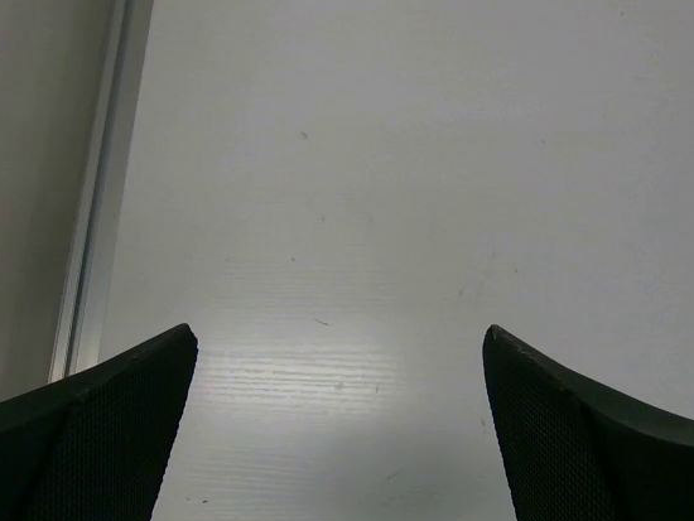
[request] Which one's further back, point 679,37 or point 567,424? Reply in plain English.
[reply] In terms of distance to the camera, between point 679,37 and point 567,424 the larger belongs to point 679,37.
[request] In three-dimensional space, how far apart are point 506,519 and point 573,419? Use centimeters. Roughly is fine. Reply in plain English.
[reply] Point 506,519 and point 573,419 are 32 cm apart.
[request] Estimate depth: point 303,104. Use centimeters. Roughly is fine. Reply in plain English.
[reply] Point 303,104 has a depth from the camera of 45 cm.
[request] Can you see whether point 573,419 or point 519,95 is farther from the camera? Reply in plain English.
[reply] From the camera's viewpoint, the farther of point 573,419 and point 519,95 is point 519,95.
